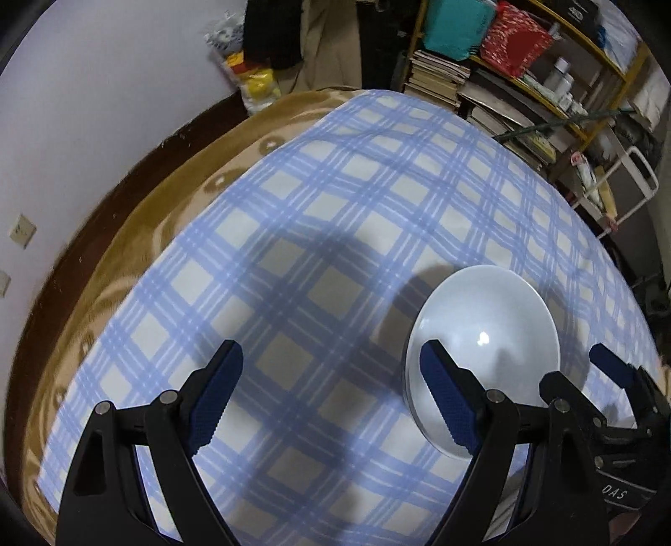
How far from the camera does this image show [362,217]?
20.0 cm

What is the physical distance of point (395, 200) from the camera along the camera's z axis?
208 millimetres

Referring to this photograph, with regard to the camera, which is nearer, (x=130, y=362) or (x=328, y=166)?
(x=130, y=362)

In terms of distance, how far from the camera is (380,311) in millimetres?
171

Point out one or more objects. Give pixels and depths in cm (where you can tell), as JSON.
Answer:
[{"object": "brown blanket", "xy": [138, 236]}, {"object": "white bowl", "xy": [487, 331], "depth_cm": 15.1}, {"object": "blue plaid cloth", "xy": [318, 236], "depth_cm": 19.4}]

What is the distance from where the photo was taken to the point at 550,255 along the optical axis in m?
0.21

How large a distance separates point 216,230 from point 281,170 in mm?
82

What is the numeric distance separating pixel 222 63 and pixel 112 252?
2.491ft

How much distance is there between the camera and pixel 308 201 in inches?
8.24

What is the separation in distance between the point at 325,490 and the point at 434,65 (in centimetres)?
97.6

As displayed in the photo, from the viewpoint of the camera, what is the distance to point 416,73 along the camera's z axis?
0.64 metres

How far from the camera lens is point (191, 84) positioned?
623 millimetres

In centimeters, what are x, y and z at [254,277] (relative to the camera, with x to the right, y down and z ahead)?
(-5.6, 0.3, 18.1)

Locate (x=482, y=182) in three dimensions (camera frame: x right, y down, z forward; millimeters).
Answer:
(167, -101, 238)

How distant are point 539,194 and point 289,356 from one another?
34.8cm

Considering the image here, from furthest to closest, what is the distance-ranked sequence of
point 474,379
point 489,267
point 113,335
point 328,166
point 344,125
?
point 344,125 → point 328,166 → point 113,335 → point 489,267 → point 474,379

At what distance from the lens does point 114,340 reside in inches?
5.99
